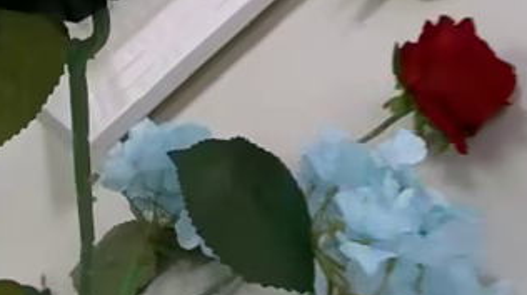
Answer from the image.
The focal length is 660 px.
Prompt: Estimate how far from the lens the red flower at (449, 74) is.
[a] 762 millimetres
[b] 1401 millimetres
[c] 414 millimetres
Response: [c] 414 millimetres

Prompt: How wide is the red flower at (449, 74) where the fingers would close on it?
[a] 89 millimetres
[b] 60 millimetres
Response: [b] 60 millimetres

